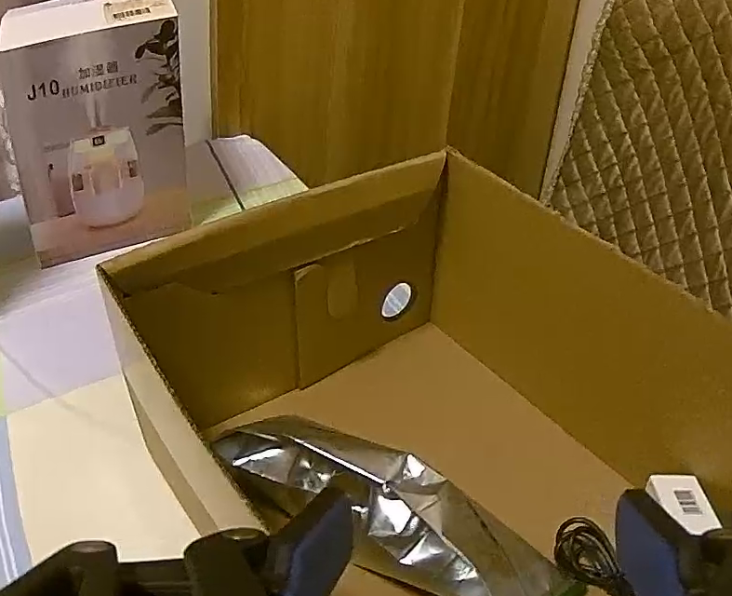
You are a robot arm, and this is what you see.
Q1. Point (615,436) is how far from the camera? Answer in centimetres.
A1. 35.9 cm

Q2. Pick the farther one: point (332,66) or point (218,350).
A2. Point (332,66)

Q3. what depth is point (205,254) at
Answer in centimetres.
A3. 32.7 cm

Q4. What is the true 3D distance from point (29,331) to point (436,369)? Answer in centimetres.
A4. 28.6 cm

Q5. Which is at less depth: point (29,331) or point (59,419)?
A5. Point (59,419)

